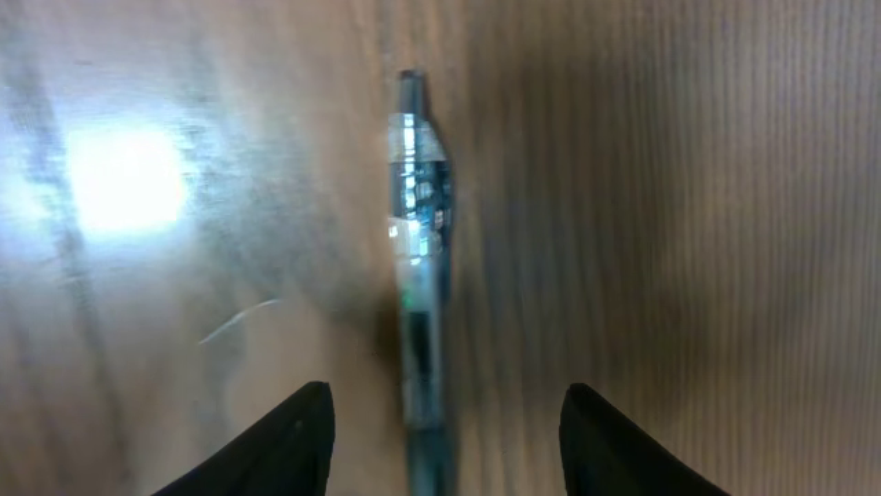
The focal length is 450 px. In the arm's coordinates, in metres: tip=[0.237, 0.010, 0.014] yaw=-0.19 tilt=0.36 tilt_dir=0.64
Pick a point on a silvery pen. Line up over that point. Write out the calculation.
Silvery pen: pixel (417, 262)
Where the gripper would land: (419, 362)
Gap right in the picture ~ -0.001 m
Gap up in the picture ~ 0.027 m
Picture right, in the arm's axes = (cos(yaw), sin(yaw)) = (cos(-0.19), sin(-0.19)) = (0.982, -0.189)
Picture up, in the arm's axes = (-sin(yaw), cos(yaw)) = (0.189, 0.982)
Move = gap right * picture right + gap up * picture up = -0.001 * (0.982, -0.189) + 0.027 * (0.189, 0.982) = (0.004, 0.027) m
Target = tip + move = (0.237, 0.010) + (0.004, 0.027) = (0.241, 0.037) m
Distance to move = sqrt(0.004**2 + 0.027**2) = 0.027 m
Lined up before the move (within 0.02 m)? 0.027 >= 0.02, so no
